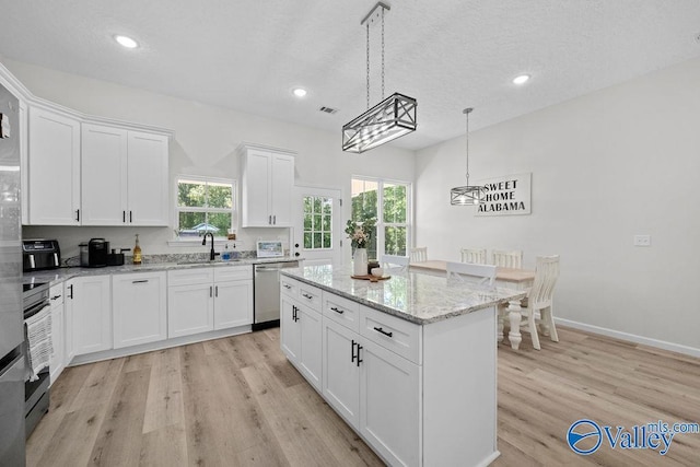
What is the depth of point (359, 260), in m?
2.494
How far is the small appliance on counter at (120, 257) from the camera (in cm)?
325.0
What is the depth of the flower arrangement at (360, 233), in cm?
247.9
